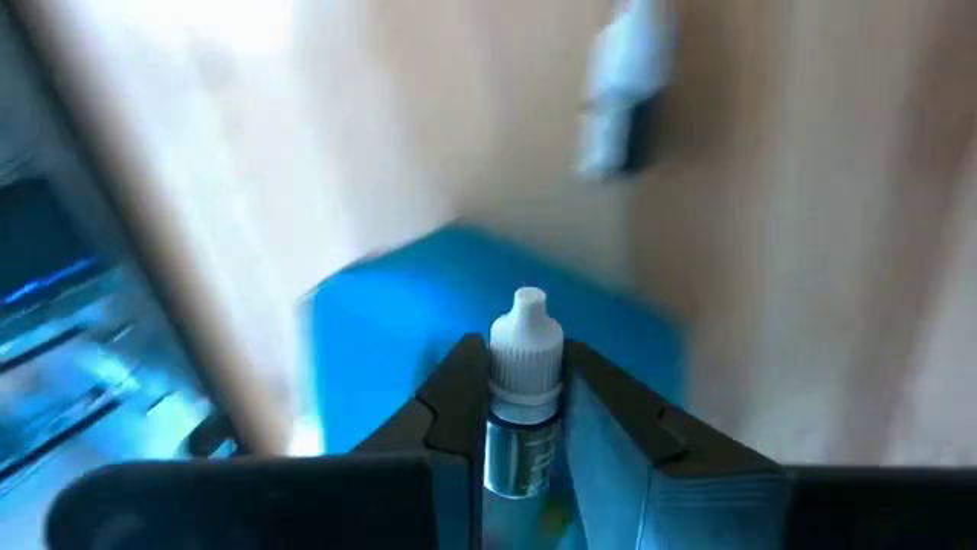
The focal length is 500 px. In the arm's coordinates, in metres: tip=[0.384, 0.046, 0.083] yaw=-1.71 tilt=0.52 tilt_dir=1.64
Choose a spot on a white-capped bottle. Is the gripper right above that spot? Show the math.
White-capped bottle: at (522, 401)
Spot straight below the gripper: (630, 250)
Offset right in the picture ≈ 0.005 m (measured parallel to the ground, though from here the point appears left of the landing spot)
Offset up in the picture ≈ 0.006 m (measured parallel to the ground, though from here the point appears below the landing spot)
Picture right, in the arm's axes = (cos(yaw), sin(yaw)) = (cos(-1.71), sin(-1.71)) = (-0.139, -0.990)
Picture up, in the arm's axes = (-sin(yaw), cos(yaw)) = (0.990, -0.139)
Move = offset right * picture right + offset up * picture up = 0.005 * (-0.139, -0.990) + 0.006 * (0.990, -0.139) = (0.005, -0.006) m
Goal = tip + move = (0.384, 0.046) + (0.005, -0.006) = (0.389, 0.040) m
Distance to move = sqrt(0.005^2 + (-0.006)^2) = 0.008 m
Lined up (within 0.02 m)? 0.008 < 0.02, so yes
